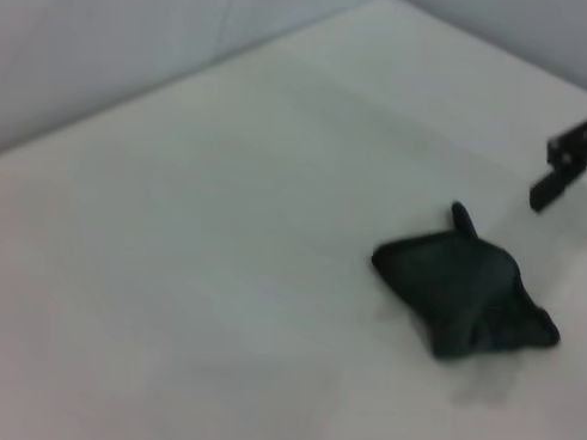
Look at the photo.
[request] What is the distance between the camera and the rag located at x=468, y=293?
[reply] 49.4 centimetres.
[request] Depth estimate for the spot at x=84, y=36, please.
[reply] 50.4 centimetres.
[request] What distance separates the spot at x=453, y=341 from the camera?
[reply] 45.1 centimetres.
[request] Given the spot at x=503, y=153 and the spot at x=195, y=11, return the one closer to the camera.
[reply] The spot at x=195, y=11.
[request] In terms of distance from the camera, by what margin does the spot at x=169, y=126 exceed the spot at x=86, y=2?
[reply] 8.8 centimetres.
[request] how far is it the rag located at x=468, y=293 to the spot at x=239, y=4
[reply] 32.8 centimetres.
